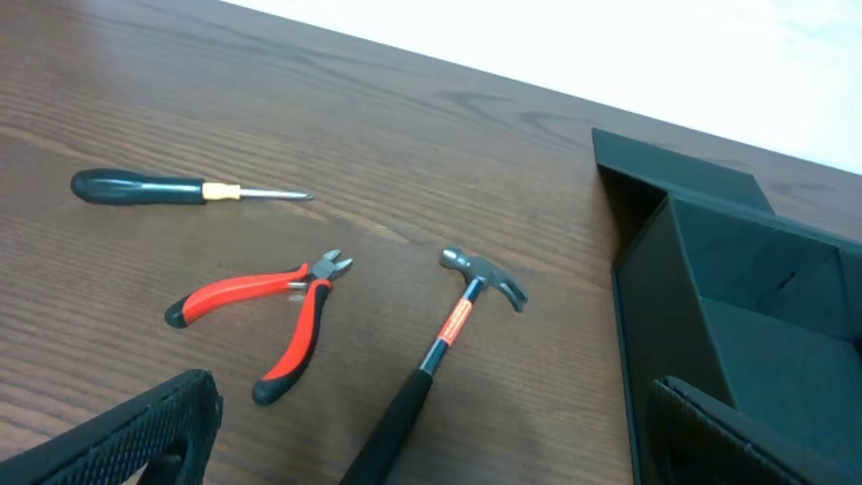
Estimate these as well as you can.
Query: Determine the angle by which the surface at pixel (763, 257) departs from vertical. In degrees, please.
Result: 0°.
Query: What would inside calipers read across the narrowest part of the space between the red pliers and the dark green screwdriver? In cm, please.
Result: 5 cm.
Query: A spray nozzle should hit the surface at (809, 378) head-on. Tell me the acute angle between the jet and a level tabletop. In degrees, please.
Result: 89°.
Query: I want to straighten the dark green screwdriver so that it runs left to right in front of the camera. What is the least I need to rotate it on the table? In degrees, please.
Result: 10°.
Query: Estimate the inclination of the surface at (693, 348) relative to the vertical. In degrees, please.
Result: 1°.
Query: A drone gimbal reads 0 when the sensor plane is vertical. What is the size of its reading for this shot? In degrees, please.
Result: 44°.
